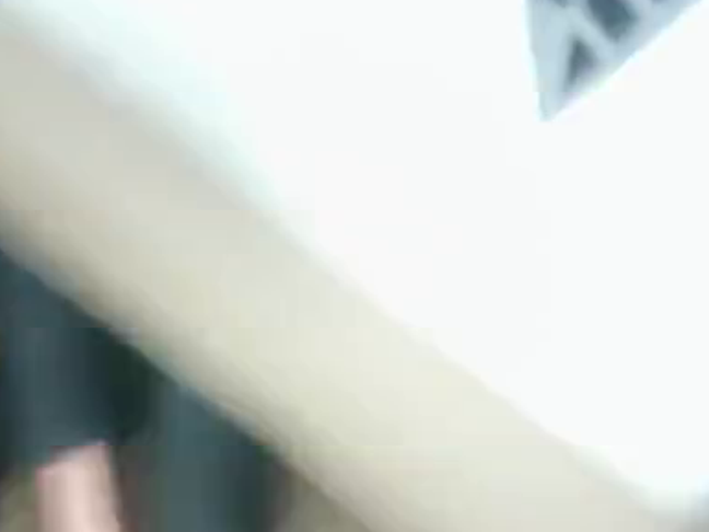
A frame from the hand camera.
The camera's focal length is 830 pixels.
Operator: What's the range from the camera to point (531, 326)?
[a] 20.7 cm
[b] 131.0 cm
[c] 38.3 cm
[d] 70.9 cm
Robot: a
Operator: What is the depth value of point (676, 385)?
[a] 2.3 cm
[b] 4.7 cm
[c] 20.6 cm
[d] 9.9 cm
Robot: c
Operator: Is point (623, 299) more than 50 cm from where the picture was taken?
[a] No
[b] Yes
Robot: a
